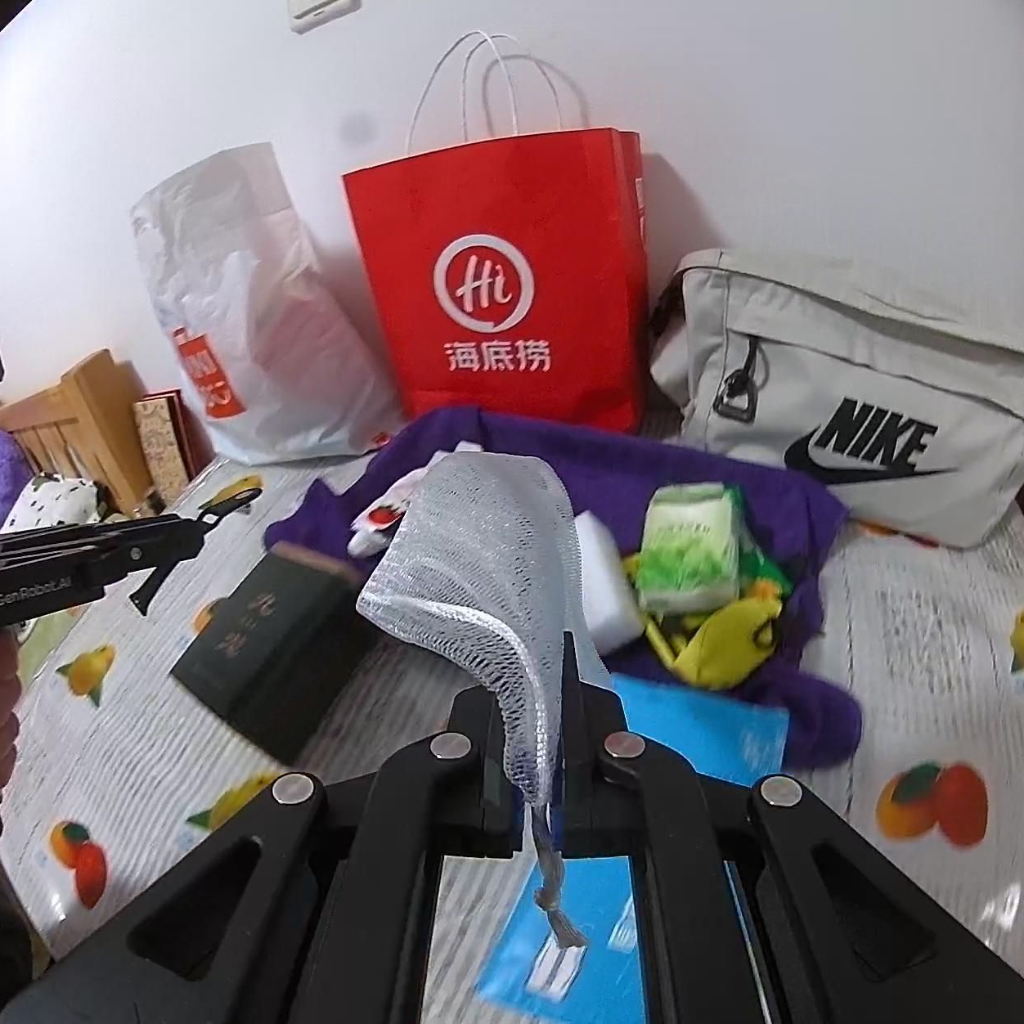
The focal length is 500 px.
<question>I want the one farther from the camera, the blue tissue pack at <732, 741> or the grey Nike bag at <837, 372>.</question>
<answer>the grey Nike bag</answer>
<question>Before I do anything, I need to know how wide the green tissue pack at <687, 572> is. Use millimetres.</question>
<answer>approximately 54 millimetres</answer>
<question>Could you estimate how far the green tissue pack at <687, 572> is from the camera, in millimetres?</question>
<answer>approximately 256 millimetres</answer>
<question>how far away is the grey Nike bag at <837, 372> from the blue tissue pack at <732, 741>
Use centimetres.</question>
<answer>approximately 25.9 centimetres</answer>
